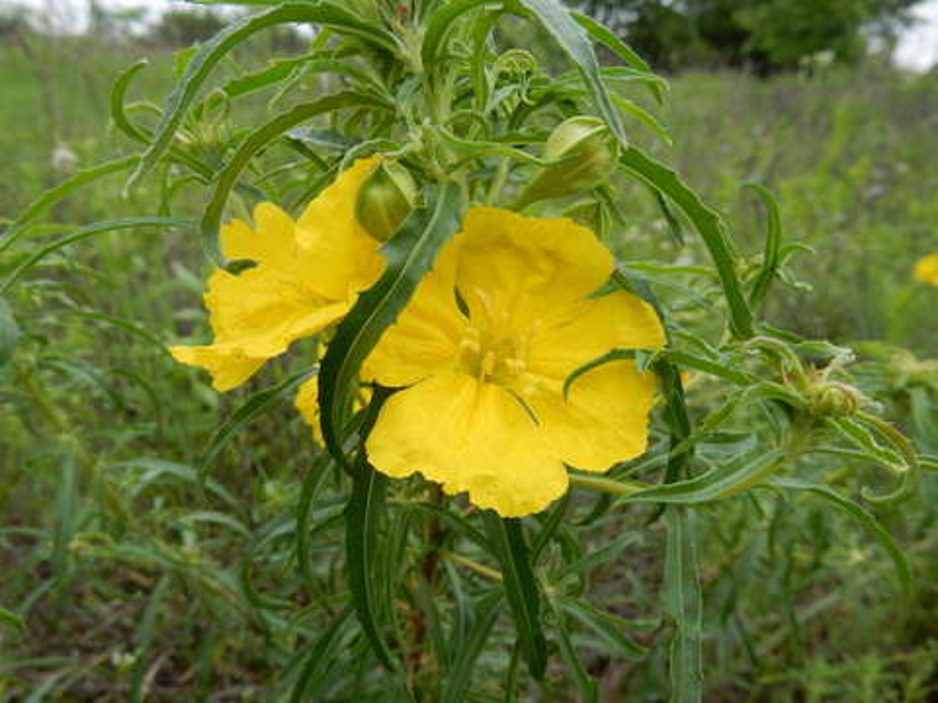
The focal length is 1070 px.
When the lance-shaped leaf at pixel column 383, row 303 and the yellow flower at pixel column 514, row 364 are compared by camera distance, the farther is the yellow flower.
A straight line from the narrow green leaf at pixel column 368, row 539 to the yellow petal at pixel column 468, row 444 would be 2.6cm long.
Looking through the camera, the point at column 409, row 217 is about 17.1cm away.
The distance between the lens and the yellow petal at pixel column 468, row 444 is 18.8cm.
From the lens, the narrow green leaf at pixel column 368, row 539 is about 19.4cm away.
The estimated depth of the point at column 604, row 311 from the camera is 19.6cm.
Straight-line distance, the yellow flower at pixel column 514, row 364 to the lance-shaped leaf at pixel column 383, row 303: 4.3cm.
